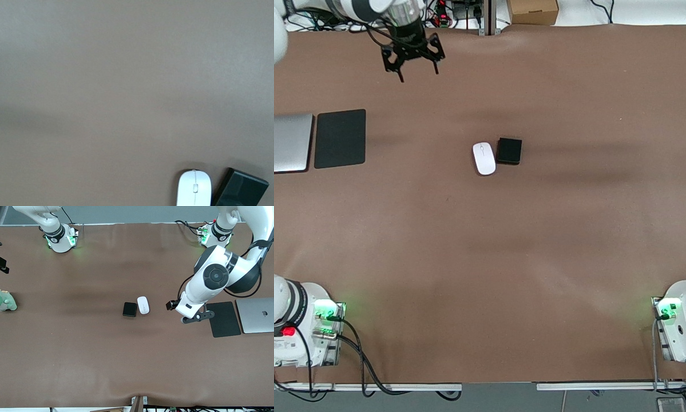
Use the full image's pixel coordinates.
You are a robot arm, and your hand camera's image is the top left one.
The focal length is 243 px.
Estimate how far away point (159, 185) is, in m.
0.428
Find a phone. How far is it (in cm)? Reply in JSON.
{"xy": [240, 194], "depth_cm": 42.3}
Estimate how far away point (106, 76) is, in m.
0.373
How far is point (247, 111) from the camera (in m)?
0.395
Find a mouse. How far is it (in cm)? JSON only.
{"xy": [194, 196], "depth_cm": 40.9}
